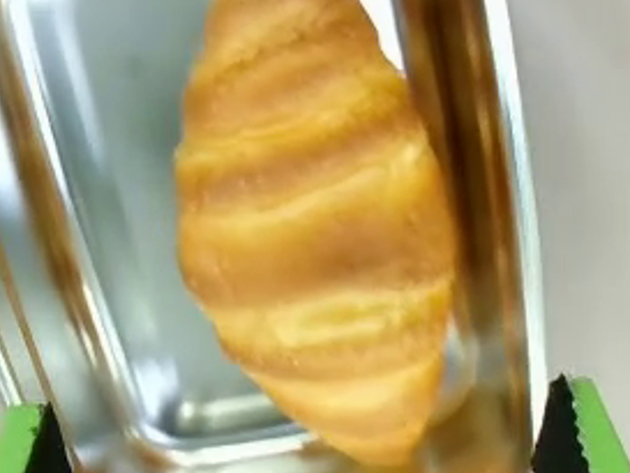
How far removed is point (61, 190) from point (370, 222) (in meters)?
0.092

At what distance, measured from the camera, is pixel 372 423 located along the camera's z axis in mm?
214

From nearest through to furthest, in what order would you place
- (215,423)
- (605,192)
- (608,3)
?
(608,3)
(605,192)
(215,423)

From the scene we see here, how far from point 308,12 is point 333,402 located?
9.6 centimetres

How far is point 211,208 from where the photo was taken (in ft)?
0.607

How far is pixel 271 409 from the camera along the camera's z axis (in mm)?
258

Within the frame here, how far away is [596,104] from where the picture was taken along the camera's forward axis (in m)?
0.226

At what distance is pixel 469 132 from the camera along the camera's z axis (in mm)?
200

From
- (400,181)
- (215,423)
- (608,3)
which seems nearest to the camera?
(400,181)

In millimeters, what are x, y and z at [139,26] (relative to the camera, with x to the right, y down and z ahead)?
(-46, -55, 213)

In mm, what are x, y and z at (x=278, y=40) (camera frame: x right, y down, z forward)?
(-7, -41, 173)

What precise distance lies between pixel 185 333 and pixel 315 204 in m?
0.085

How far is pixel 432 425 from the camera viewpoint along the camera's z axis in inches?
9.60

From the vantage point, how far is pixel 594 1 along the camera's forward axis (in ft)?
0.703

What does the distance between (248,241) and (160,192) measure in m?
0.056

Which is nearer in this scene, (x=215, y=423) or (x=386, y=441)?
(x=386, y=441)

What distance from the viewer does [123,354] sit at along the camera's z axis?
0.244 meters

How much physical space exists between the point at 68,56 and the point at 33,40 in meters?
0.011

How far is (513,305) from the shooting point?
196 millimetres

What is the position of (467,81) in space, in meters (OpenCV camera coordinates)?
(0.036, -0.035, 0.190)

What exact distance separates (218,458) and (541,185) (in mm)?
127

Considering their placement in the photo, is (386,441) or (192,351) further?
(192,351)
